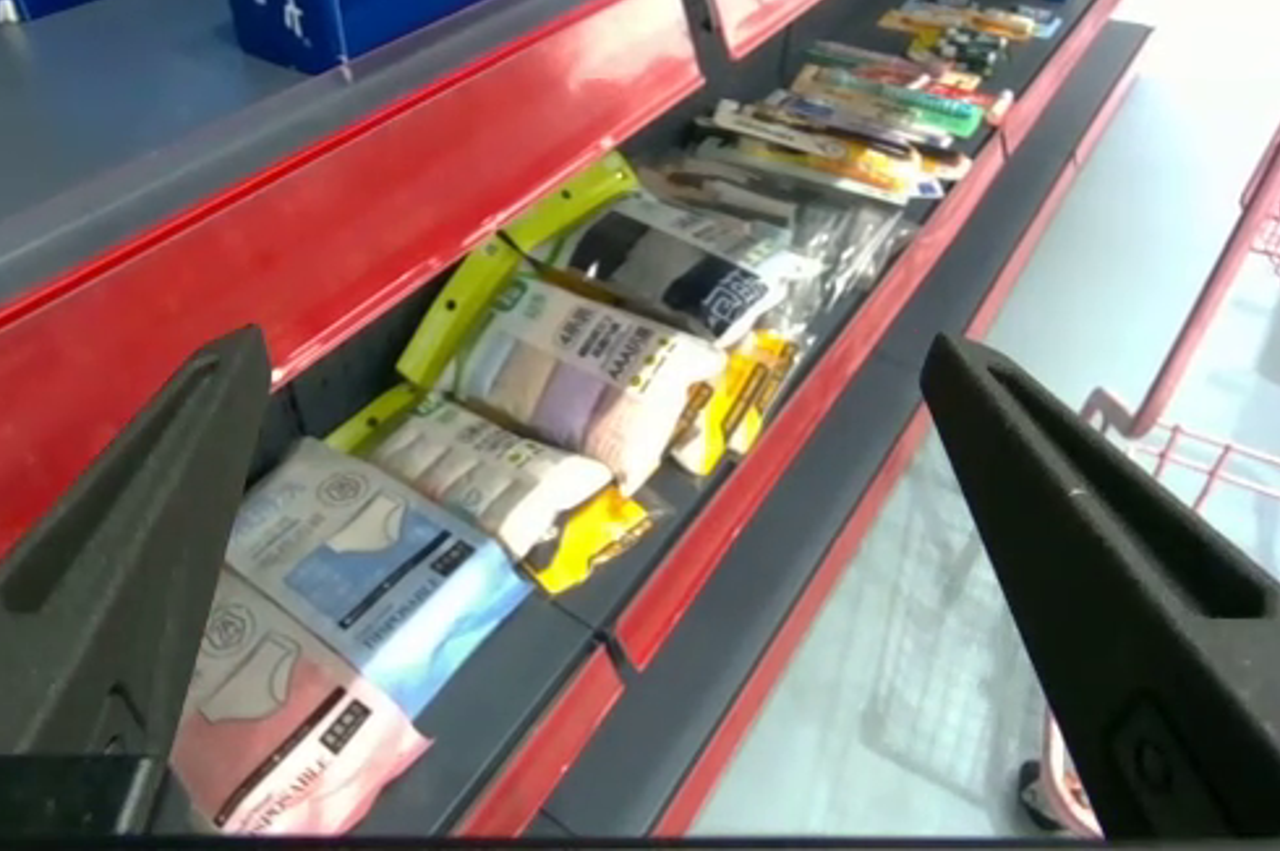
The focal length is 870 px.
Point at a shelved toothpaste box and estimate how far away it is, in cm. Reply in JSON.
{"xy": [372, 565], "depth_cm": 55.9}
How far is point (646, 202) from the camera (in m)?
0.754
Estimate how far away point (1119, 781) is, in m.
0.091
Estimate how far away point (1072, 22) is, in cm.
126.0
